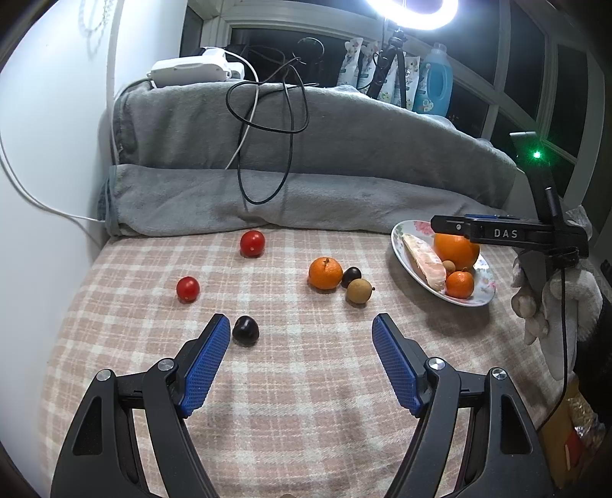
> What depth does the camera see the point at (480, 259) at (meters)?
0.301 m.
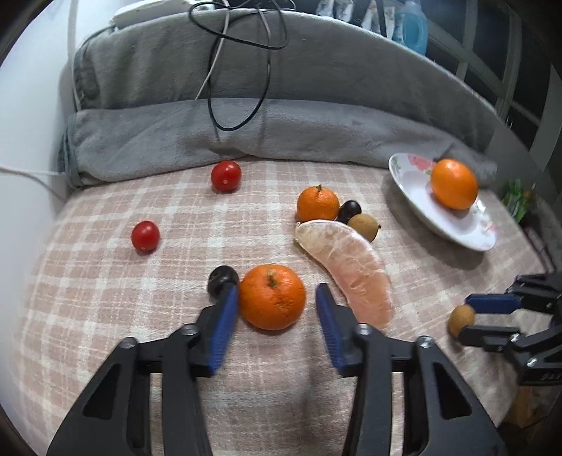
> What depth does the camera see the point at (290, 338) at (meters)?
0.124 m.
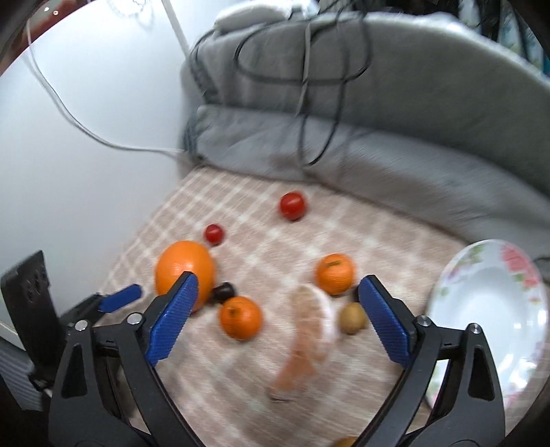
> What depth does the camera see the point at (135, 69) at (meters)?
0.217 m.
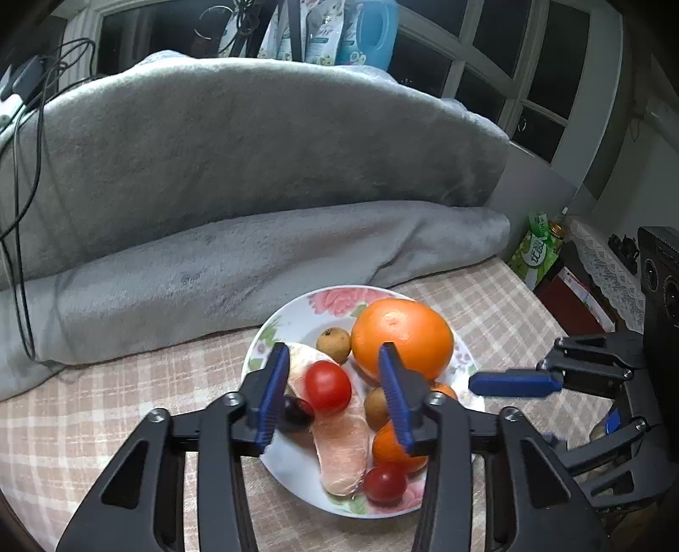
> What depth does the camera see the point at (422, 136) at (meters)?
0.228 m.
